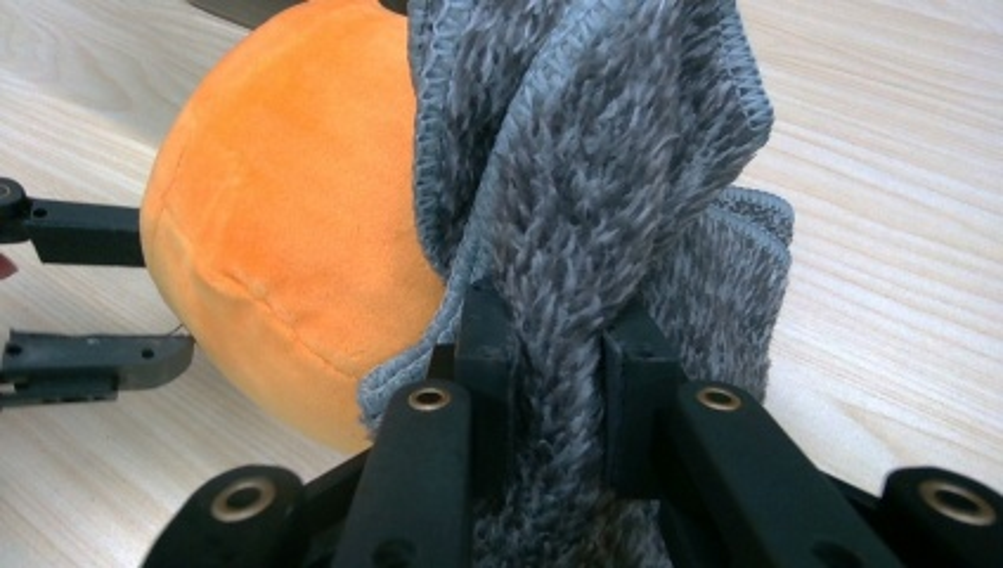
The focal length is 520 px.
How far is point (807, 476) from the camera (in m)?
0.055
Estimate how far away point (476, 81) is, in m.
0.082
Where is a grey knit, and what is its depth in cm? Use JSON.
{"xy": [594, 126], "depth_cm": 7.5}
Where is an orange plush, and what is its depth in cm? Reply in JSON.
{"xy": [296, 280], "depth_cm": 11.6}
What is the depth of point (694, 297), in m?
0.103
